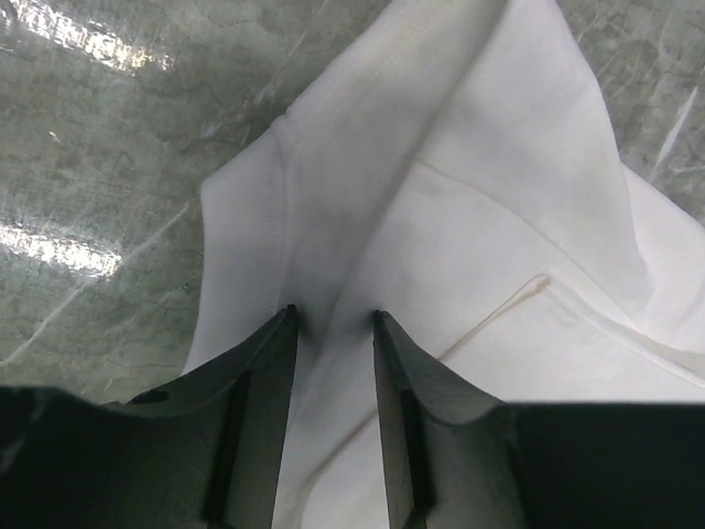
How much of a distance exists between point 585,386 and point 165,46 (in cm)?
21.0

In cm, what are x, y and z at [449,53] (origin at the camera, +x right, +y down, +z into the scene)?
(3.1, -6.7, 13.4)

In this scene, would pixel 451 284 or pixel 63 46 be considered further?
pixel 451 284

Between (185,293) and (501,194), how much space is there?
11.3 cm

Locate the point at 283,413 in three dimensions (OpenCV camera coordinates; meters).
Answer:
(-0.020, 0.043, 0.125)

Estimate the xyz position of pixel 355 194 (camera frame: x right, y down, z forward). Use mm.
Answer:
(1, -24, 140)

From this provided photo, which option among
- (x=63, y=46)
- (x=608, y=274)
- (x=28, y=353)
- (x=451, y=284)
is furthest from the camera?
(x=608, y=274)

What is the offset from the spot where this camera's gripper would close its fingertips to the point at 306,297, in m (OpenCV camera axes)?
(-0.009, -0.008, -0.003)

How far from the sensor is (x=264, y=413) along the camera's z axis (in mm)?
100

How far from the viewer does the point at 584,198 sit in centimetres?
16.3

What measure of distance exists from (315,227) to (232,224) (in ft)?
0.085

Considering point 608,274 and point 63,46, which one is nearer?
point 63,46

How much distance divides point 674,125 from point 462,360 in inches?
5.30

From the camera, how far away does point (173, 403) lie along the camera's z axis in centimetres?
6.9

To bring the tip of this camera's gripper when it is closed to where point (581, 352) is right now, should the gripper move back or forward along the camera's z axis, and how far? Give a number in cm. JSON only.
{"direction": "forward", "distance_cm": 4.0}

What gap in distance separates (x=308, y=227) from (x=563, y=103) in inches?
3.83

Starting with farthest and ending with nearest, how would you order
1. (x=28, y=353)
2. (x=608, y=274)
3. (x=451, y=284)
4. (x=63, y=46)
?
(x=608, y=274)
(x=451, y=284)
(x=28, y=353)
(x=63, y=46)

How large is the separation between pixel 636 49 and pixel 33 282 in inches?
8.72

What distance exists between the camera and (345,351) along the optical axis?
15.6 centimetres

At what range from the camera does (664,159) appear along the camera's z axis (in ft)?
0.606

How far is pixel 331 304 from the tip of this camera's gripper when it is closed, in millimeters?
5

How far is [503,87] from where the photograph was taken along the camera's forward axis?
14.0 centimetres

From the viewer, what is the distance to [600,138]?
0.157 metres

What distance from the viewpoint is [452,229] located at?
6.00 inches

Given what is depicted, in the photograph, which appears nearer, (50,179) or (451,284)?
(50,179)

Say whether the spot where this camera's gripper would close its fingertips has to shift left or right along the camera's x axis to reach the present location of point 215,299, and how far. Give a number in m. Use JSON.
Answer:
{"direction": "left", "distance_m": 0.038}

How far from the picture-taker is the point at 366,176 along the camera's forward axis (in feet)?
0.455
